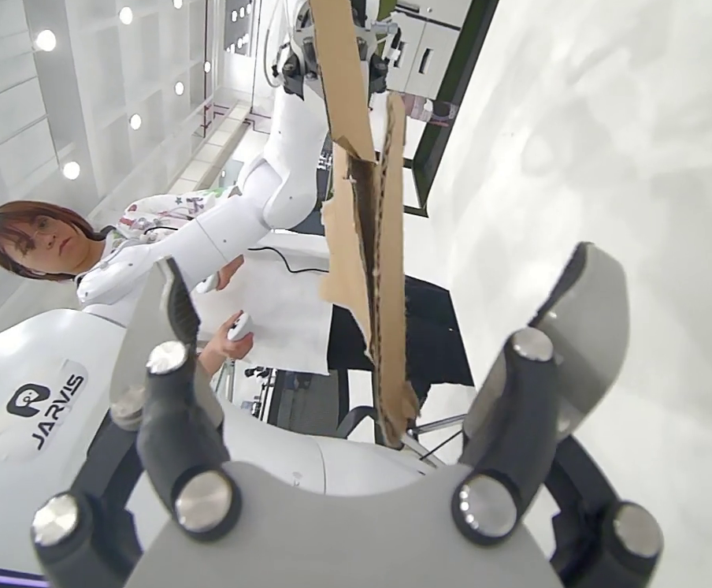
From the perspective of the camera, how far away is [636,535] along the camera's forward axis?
0.215 ft

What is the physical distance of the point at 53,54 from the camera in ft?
13.024

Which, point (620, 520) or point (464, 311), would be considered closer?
point (620, 520)

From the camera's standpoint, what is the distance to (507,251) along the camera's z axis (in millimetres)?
436

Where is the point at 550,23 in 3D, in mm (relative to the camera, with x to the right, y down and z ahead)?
(215, -297, 359)

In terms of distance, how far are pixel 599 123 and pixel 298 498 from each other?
0.367 metres

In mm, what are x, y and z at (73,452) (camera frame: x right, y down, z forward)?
(-256, 144, 349)

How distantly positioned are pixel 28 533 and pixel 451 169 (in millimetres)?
680

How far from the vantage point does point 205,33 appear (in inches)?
231.02

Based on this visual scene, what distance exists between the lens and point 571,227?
1.076ft

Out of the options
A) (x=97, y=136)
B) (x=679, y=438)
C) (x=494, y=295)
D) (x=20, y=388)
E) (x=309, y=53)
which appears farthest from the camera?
(x=97, y=136)

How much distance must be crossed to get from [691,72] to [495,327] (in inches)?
12.12

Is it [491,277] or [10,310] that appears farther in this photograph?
[10,310]

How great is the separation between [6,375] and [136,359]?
407mm

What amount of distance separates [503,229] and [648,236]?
0.203 m

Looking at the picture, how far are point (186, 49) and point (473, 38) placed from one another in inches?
258.68

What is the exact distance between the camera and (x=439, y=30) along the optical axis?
4.287 ft

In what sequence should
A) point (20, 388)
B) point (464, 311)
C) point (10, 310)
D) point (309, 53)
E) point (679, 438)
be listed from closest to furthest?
point (679, 438)
point (309, 53)
point (20, 388)
point (464, 311)
point (10, 310)

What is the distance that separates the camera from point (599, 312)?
77mm

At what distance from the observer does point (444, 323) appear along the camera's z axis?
0.925 metres

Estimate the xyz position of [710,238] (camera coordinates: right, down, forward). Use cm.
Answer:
(21.3, -3.1, 20.5)

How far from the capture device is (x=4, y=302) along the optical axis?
4.351 metres

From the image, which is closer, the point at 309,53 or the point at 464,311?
the point at 309,53
